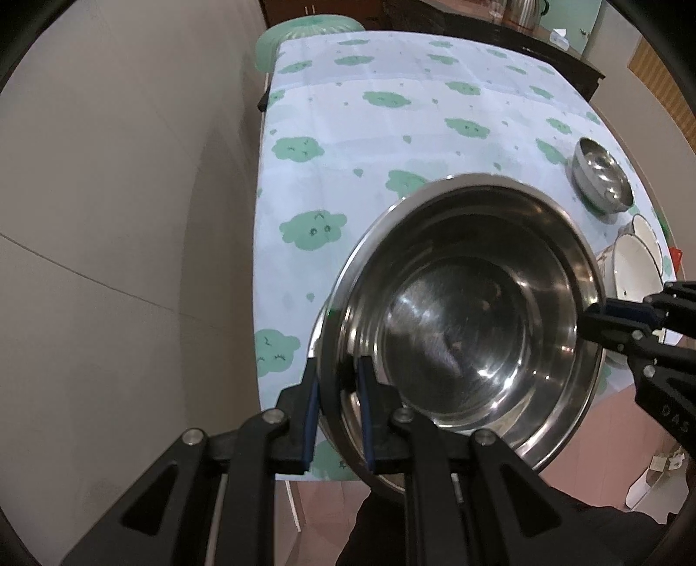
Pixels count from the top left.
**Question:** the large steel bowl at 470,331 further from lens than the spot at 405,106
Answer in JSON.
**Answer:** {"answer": false}

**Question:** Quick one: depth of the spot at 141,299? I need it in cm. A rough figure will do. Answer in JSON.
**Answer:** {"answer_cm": 35}

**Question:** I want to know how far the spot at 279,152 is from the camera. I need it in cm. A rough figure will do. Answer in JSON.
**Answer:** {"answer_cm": 30}

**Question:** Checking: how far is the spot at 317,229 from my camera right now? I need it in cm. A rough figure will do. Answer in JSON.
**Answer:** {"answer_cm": 26}

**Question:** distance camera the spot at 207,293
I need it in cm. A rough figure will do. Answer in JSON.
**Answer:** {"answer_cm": 59}

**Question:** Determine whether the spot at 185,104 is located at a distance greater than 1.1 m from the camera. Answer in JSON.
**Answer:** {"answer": false}

